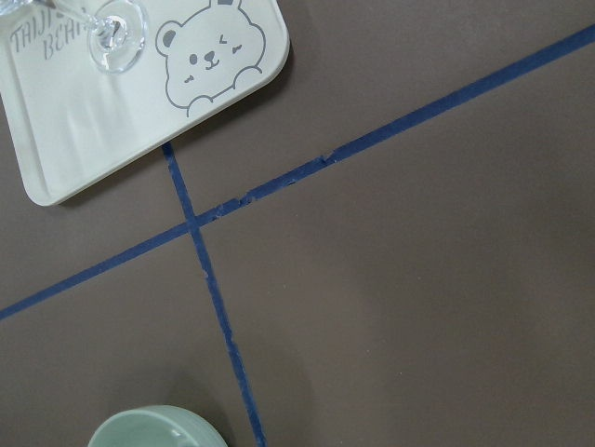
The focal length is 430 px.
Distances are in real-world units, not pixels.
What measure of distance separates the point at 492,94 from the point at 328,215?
0.139 meters

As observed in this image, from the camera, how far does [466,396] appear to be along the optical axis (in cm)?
29.0

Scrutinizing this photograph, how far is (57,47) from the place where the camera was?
437 mm

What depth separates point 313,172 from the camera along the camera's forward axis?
0.333 m

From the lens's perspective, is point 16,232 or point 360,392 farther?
point 16,232

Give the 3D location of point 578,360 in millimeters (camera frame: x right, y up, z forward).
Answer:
(174, -86, 266)

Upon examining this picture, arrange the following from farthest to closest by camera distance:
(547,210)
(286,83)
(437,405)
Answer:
(286,83)
(437,405)
(547,210)

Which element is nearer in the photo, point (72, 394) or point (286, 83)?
point (286, 83)

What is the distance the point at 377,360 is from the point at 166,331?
188 mm

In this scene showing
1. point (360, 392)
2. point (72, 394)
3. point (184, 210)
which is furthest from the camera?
point (72, 394)

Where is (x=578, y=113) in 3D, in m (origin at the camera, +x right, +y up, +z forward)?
(0.175, 0.068, 0.268)

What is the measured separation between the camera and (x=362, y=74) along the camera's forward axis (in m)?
0.320

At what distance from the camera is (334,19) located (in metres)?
0.329

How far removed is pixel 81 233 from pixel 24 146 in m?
0.116

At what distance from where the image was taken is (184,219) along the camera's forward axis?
377 mm

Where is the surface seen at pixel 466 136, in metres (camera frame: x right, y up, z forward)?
(0.114, 0.058, 0.292)

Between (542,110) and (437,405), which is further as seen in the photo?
(437,405)

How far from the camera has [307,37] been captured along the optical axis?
0.336 metres

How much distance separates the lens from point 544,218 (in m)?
0.274

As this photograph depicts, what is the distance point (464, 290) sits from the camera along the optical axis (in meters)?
0.291

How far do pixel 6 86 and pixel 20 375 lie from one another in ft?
1.013

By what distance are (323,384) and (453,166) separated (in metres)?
0.186

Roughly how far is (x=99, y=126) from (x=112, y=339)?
0.203 meters
